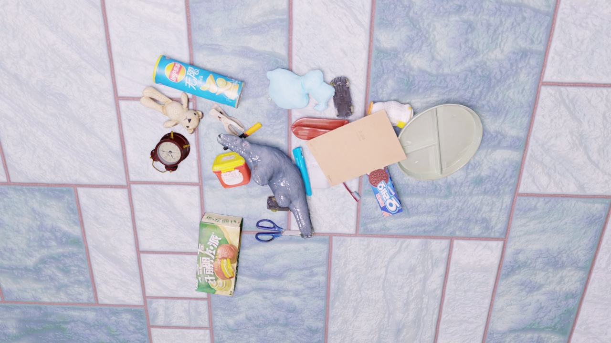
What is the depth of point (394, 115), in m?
1.063
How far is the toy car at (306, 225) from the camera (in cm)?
123.3
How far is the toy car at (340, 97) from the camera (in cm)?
110.0
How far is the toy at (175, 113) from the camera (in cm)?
110.4
